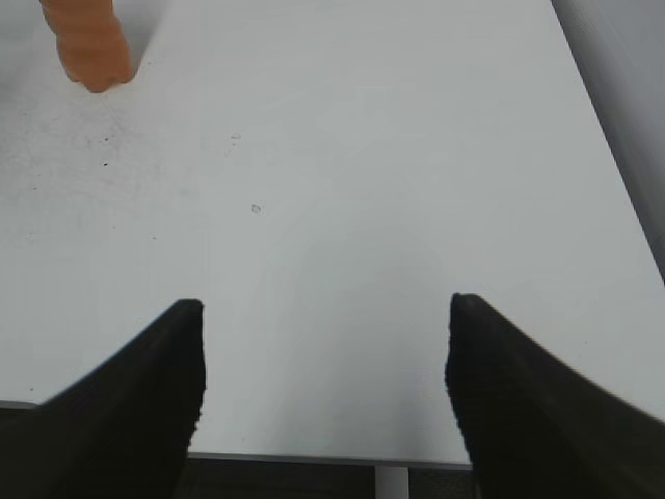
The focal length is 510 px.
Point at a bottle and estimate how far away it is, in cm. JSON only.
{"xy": [94, 49], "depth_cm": 45.2}
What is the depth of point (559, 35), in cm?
58.9
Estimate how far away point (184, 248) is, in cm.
39.0
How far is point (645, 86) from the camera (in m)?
0.51
